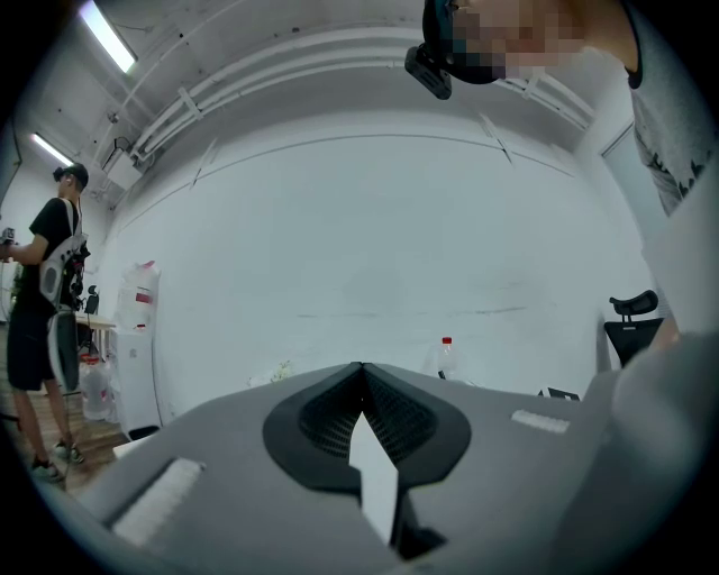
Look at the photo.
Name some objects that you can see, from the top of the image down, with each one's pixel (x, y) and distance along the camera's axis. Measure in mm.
clear plastic bottle: [442, 361], 530 mm
white plastic bag: [284, 370], 558 mm

